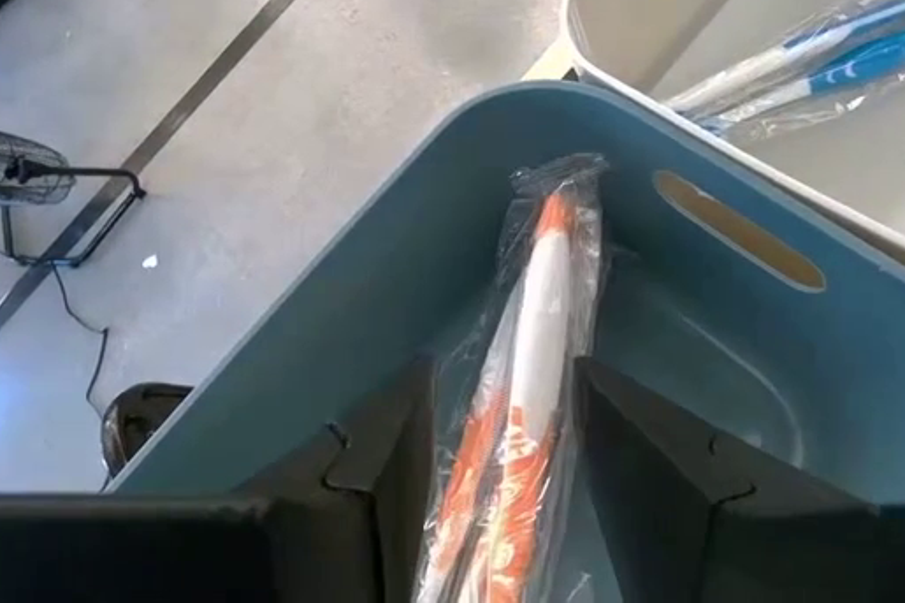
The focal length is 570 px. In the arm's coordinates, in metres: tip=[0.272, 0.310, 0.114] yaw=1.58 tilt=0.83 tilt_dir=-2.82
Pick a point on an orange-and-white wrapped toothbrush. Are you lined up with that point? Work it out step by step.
Orange-and-white wrapped toothbrush: pixel (531, 350)
Going straight down, the gripper lands at: (554, 439)
Offset right in the image ≈ -0.004 m
Offset up in the image ≈ 0.023 m
Image right, in the arm's axes = (cos(yaw), sin(yaw)) = (cos(1.58), sin(1.58)) = (-0.009, 1.000)
Image up, in the arm's axes = (-sin(yaw), cos(yaw)) = (-1.000, -0.009)
Move = offset right × image right + offset up × image up = -0.004 × (-0.009, 1.000) + 0.023 × (-1.000, -0.009) = (-0.023, -0.004) m
New position = tip + move = (0.272, 0.310) + (-0.023, -0.004) = (0.249, 0.306) m
Distance to move = √((-0.023)² + (-0.004)²) = 0.023 m
Lined up (within 0.02 m)? 0.023 ≥ 0.02, so no
